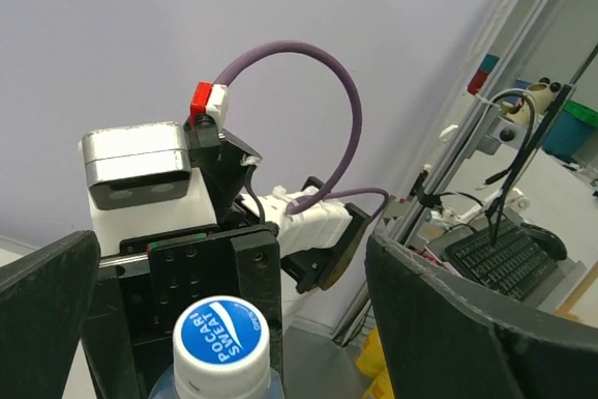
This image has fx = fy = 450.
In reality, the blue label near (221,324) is 24 mm wide.
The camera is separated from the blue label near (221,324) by 136 mm.
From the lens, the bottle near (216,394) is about 130 mm away.
